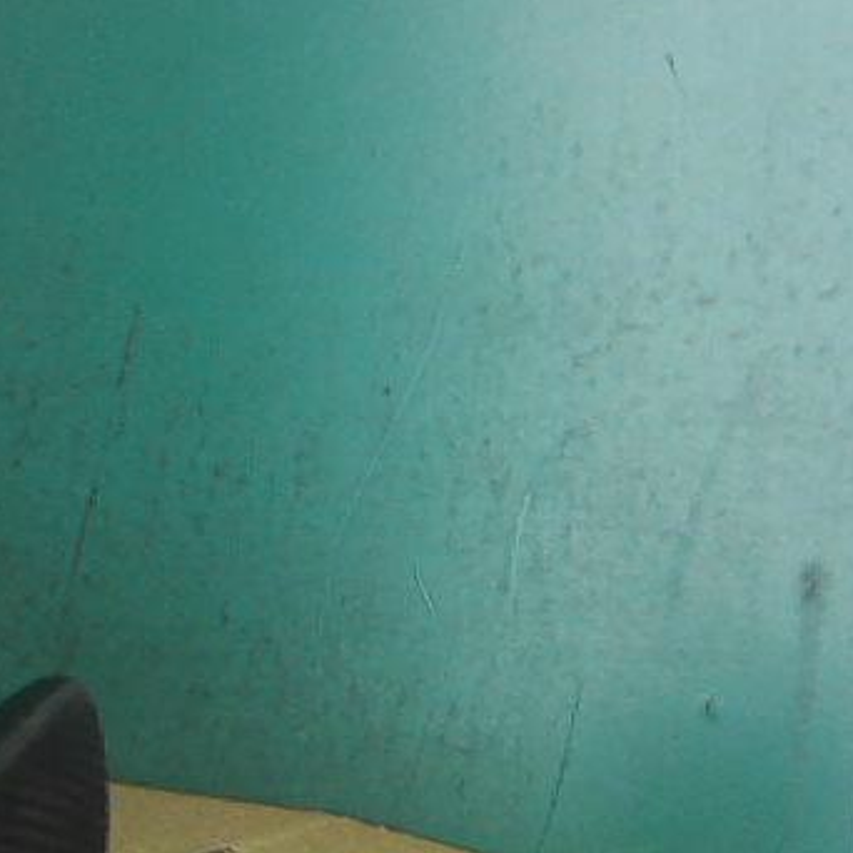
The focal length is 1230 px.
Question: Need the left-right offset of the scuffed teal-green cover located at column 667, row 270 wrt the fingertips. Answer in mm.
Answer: 51mm right

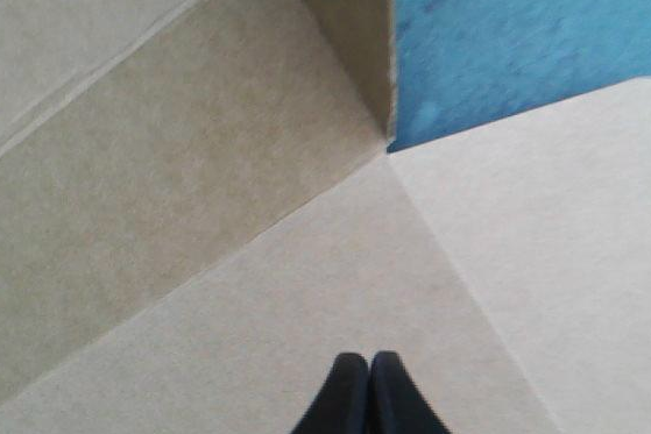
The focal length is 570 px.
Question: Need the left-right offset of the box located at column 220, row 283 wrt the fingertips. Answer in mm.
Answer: 54mm left

